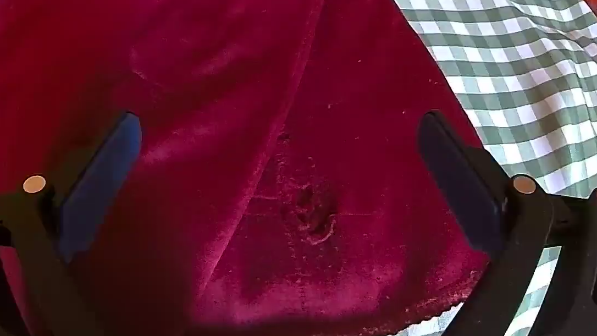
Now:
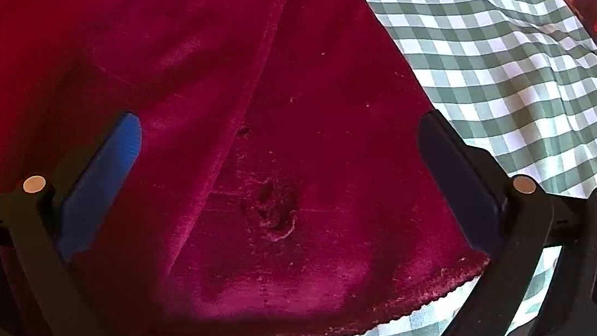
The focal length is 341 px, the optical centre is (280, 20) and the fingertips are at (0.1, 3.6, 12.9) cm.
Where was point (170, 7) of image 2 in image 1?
[208, 14]
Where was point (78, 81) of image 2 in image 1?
[117, 88]
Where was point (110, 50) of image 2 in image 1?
[148, 57]
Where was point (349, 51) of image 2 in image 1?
[384, 58]
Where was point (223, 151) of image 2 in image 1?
[263, 157]
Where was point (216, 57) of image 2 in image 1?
[254, 64]
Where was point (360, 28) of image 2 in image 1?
[394, 36]
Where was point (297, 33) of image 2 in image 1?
[333, 40]
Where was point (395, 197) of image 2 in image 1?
[427, 201]
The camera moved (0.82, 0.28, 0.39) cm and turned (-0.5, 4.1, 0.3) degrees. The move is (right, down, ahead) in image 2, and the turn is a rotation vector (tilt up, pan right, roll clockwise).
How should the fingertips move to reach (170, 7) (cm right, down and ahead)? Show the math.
Same point in image 1: (208, 14)
Lens distortion: too large to triangulate
Depth by eye: about 21.8 cm
Right of the camera: about -7.3 cm
Down from the camera: about -0.9 cm
From the fingertips = (right, down, depth) - fingertips = (-7.3, -0.9, 21.8) - (0.1, 3.6, 12.9) = (-7.4, -4.5, 8.9) cm
Is that point where the fingertips would close? no
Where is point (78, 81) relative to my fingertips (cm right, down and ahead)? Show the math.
Same point in image 1: (117, 88)
Lens distortion: too large to triangulate
Depth by eye: about 17.4 cm
Right of the camera: about -12.0 cm
Down from the camera: about 3.6 cm
From the fingertips = (right, down, depth) - fingertips = (-12.0, 3.6, 17.4) - (0.1, 3.6, 12.9) = (-12.1, 0.0, 4.5) cm
Is that point where the fingertips would close? no
